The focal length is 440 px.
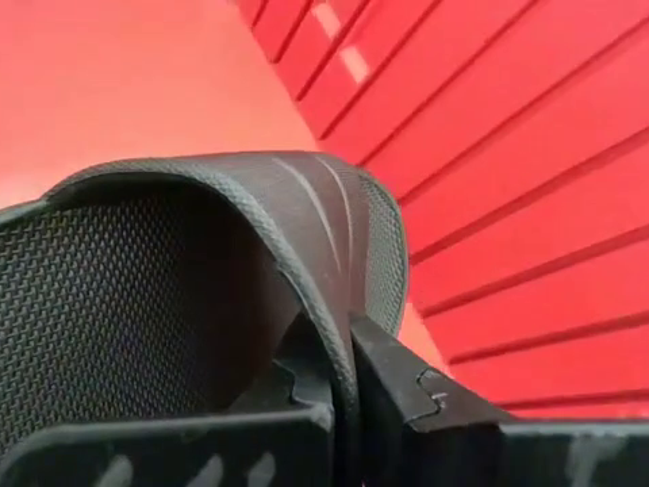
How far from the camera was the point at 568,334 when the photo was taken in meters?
0.201

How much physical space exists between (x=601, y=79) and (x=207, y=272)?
0.154 metres

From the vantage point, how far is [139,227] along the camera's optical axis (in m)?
0.111

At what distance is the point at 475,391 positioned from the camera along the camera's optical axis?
248 mm

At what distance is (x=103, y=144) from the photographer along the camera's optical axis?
0.696 ft

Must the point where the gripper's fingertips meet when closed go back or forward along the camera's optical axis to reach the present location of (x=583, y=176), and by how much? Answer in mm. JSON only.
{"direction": "forward", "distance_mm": 67}

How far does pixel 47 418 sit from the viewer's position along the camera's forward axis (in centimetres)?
10.4

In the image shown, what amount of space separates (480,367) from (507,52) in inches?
6.16

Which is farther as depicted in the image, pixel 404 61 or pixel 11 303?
pixel 404 61

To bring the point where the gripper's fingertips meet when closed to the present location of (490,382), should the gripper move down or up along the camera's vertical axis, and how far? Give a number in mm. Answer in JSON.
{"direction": "down", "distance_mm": 54}

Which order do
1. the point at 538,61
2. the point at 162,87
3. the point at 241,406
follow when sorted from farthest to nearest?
the point at 162,87 > the point at 538,61 > the point at 241,406

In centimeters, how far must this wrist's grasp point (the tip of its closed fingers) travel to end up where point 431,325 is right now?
16.0

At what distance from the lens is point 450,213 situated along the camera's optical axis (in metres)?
0.225

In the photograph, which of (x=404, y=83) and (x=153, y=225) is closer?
(x=153, y=225)

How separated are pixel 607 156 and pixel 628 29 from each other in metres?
0.043

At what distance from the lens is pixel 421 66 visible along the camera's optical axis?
0.691 ft

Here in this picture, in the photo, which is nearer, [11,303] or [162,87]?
[11,303]

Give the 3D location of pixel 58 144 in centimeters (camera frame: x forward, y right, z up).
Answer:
(20.1, -12.7, 4.8)

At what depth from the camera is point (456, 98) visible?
204 millimetres

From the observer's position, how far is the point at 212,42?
27.0 cm

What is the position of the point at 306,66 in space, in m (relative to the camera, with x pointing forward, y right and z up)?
(0.263, -0.011, 0.106)

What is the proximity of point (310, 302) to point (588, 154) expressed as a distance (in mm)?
149

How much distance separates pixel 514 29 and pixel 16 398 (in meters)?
0.207

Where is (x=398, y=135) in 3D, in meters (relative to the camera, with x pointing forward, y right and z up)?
(0.233, 0.038, 0.056)

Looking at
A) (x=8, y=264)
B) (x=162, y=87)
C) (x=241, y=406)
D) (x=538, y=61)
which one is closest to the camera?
(x=241, y=406)

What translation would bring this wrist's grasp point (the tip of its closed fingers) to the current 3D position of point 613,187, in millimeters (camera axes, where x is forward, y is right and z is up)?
(61, 105, 41)

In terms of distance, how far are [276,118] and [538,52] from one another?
0.489 ft
